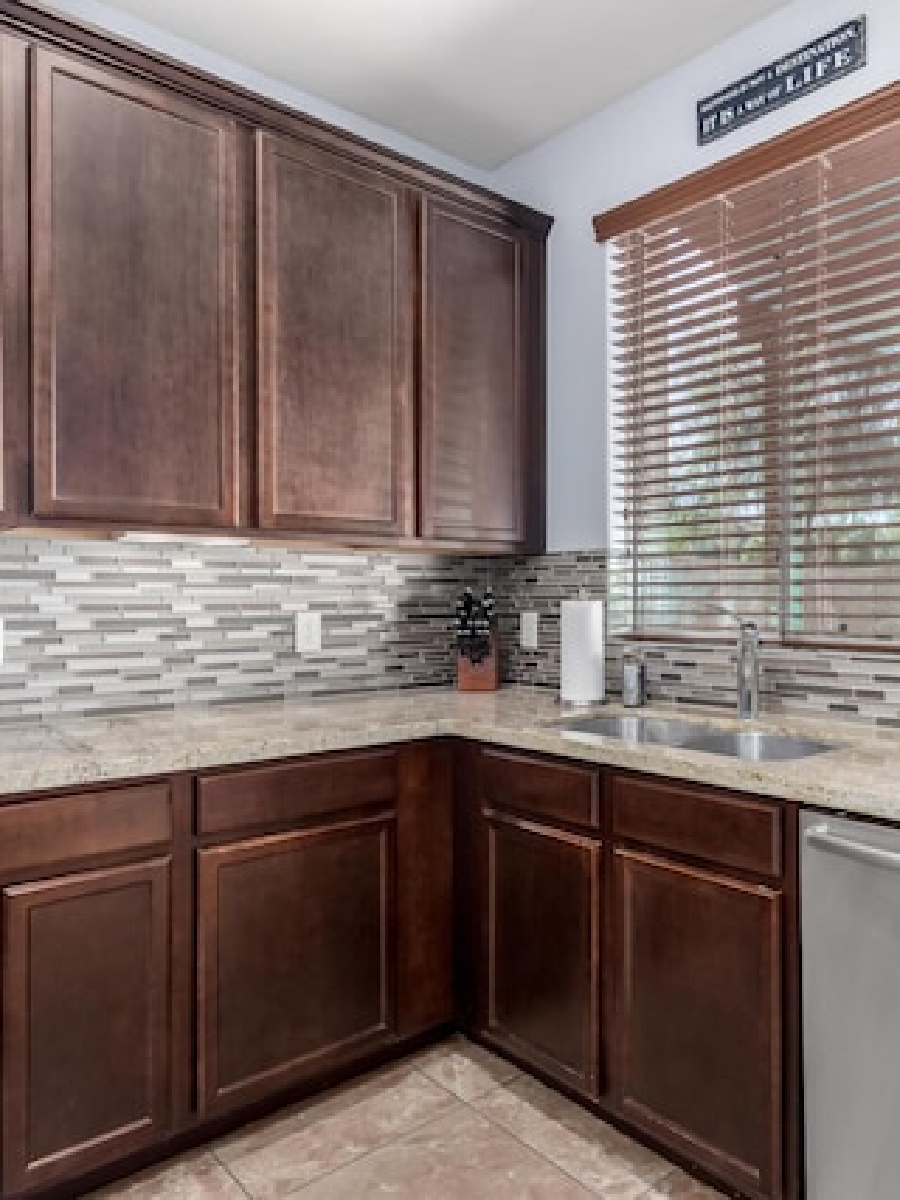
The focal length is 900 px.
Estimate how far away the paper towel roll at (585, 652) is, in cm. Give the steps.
Opposite edges: (582, 598), (582, 706)
True size ≈ 31.7 cm
Size in pixels = 706 - 598 = 108 px
Distance from the camera = focal length × true size / size in pixels = 900 × 31.7 / 108 = 264.2 cm
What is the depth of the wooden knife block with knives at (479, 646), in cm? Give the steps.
Opposite edges: (470, 587), (472, 691)
True size ≈ 34.6 cm
Size in pixels = √((472 - 470)² + (691 - 587)²) = 104 px
Distance from the camera = focal length × true size / size in pixels = 900 × 34.6 / 104 = 299.4 cm
